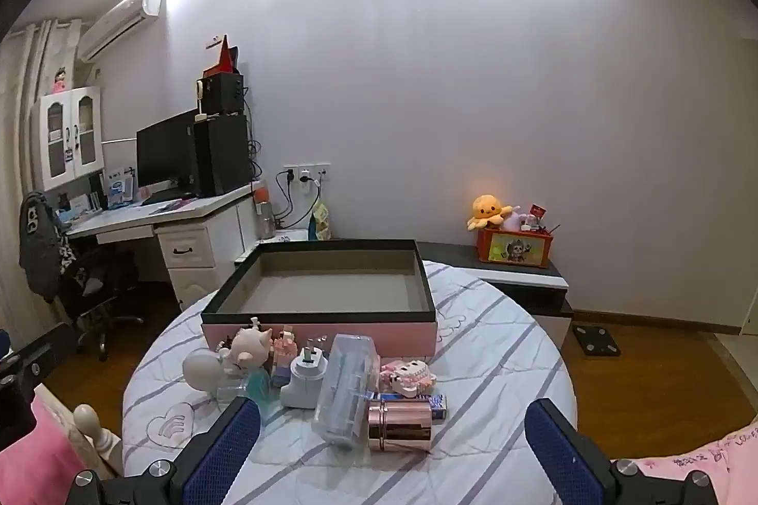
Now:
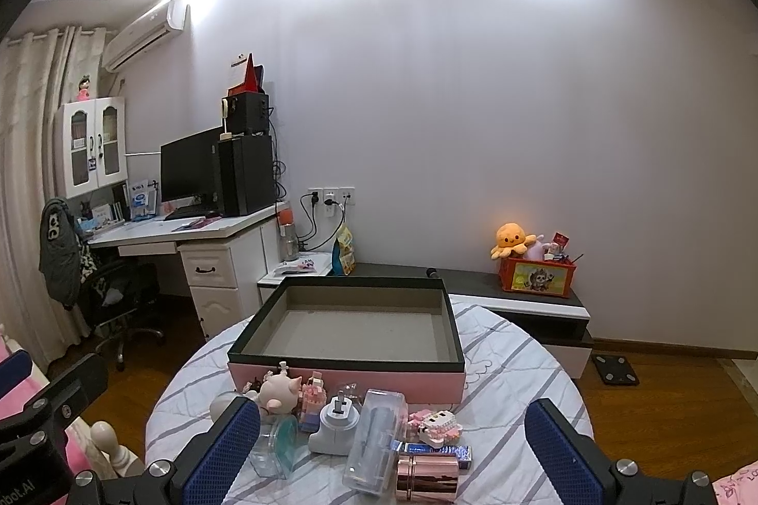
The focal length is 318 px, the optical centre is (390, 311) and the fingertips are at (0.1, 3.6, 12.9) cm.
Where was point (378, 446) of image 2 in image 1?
[348, 390]
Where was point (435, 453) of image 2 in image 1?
[408, 400]
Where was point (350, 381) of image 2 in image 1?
[321, 334]
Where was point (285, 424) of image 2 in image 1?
[256, 377]
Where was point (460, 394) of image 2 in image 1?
[433, 345]
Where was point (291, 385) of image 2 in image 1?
[262, 338]
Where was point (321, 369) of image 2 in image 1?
[292, 323]
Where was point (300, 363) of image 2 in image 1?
[271, 319]
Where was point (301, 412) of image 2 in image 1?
[273, 366]
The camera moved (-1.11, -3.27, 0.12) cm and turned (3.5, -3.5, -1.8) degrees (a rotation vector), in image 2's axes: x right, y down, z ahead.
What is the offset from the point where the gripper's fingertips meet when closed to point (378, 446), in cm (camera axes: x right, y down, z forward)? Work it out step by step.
Match in image 1: (348, 390)
Lens distortion: too large to triangulate
Depth: about 24.8 cm
Right of the camera: about -1.0 cm
Down from the camera: about 11.3 cm
From the fingertips = (right, down, depth) - fingertips = (-1.0, 11.3, 24.8) - (0.1, 3.6, 12.9) = (-1.1, 7.7, 11.9) cm
Is that point where the fingertips would close? no
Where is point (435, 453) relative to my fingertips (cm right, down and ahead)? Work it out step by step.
Match in image 1: (408, 400)
Lens distortion: too large to triangulate
Depth: about 25.8 cm
Right of the camera: about 4.0 cm
Down from the camera: about 12.5 cm
From the fingertips = (right, down, depth) - fingertips = (4.0, 12.5, 25.8) - (0.1, 3.6, 12.9) = (3.9, 8.9, 12.9) cm
Is that point where the fingertips would close? no
